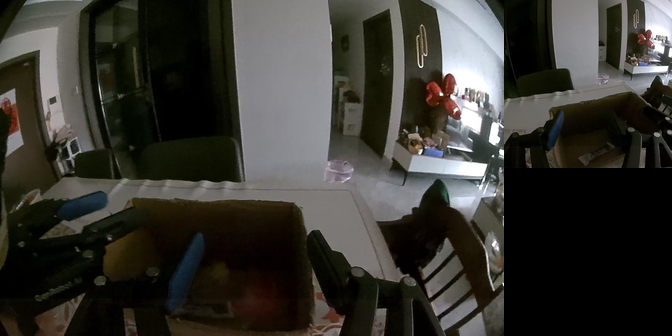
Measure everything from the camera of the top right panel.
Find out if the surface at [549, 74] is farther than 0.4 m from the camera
Yes.
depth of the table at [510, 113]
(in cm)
34.2 cm.
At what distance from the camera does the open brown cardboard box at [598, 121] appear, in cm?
About 26.9 cm from the camera.
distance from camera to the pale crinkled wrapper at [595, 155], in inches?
8.3 in, roughly.
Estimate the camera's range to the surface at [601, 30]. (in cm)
Somewhere near 322.7 cm.
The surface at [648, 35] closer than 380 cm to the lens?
Yes.
